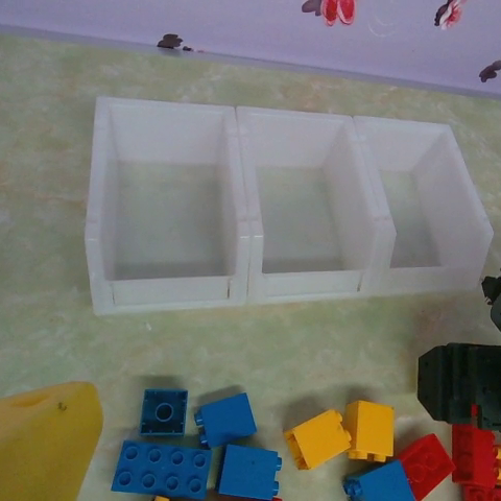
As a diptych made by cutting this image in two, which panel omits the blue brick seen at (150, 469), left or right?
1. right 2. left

1

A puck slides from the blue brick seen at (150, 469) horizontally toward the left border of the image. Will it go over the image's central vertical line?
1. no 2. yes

1

